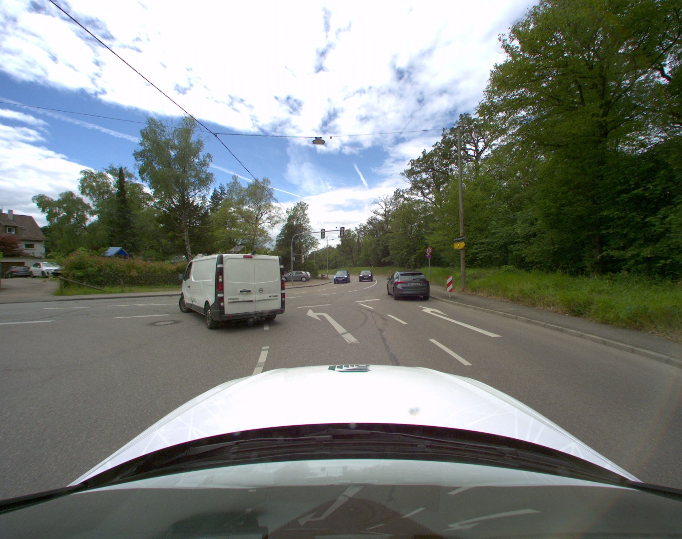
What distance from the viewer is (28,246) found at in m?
45.8

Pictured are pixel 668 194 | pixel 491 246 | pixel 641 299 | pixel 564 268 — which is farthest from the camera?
pixel 491 246

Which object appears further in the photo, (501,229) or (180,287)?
(180,287)

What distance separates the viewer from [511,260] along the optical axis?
1663cm

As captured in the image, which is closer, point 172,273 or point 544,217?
point 544,217

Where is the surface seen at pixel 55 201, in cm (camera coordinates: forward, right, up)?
(3474, -3958, 888)

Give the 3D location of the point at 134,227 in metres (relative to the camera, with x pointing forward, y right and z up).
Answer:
(36.29, -30.09, 5.66)

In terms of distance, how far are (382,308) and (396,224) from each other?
131ft

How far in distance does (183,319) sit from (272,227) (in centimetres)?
4571

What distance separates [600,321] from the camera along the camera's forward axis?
21.0ft

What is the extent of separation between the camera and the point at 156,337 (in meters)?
5.94

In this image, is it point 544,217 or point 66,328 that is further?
point 544,217

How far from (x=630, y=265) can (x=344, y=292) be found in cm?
1326

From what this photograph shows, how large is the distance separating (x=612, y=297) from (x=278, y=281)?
856 cm

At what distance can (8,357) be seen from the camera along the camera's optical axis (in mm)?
4658

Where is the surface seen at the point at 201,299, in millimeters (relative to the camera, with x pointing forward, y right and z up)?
(7278, -4115, -883)

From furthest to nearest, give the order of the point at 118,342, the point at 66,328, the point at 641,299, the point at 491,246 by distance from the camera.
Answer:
the point at 491,246 → the point at 66,328 → the point at 641,299 → the point at 118,342

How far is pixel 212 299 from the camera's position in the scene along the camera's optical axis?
6.34 metres

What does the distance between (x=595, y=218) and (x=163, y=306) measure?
60.8ft

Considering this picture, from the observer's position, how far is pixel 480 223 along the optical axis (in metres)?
20.2

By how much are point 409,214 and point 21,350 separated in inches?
1708

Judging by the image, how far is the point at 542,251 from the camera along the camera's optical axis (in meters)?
13.7

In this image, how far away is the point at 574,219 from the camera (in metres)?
10.9
